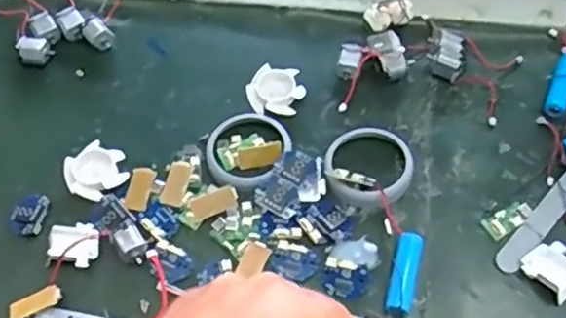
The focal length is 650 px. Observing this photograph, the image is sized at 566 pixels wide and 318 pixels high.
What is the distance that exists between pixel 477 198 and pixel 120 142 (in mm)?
247

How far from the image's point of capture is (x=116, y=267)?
40.9 centimetres

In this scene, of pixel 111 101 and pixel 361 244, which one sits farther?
pixel 111 101

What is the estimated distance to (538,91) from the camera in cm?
47.0

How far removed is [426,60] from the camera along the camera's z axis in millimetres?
481

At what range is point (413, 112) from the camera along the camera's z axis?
46.4cm

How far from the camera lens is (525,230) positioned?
0.411 metres

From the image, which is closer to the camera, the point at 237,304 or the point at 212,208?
the point at 237,304

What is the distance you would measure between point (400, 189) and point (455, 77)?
104 millimetres

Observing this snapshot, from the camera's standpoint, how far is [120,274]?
0.407 metres

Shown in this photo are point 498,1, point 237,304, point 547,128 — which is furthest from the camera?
point 498,1

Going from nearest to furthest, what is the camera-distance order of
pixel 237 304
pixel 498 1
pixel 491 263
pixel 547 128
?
pixel 237 304
pixel 491 263
pixel 547 128
pixel 498 1

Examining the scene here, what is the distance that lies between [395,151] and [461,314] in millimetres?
116

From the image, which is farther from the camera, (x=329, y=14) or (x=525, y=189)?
(x=329, y=14)

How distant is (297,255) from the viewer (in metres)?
0.408

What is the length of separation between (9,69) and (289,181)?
237mm

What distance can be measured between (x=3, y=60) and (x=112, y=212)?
16.4cm

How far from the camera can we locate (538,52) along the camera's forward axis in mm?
489

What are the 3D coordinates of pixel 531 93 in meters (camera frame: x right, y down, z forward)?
(0.178, -0.047, 0.471)

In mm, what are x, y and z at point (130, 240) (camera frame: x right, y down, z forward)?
(-94, 50, 401)

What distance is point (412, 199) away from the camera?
427 mm

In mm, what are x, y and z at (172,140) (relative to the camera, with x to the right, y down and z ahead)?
(-78, -13, 460)

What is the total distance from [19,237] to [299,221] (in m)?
0.184
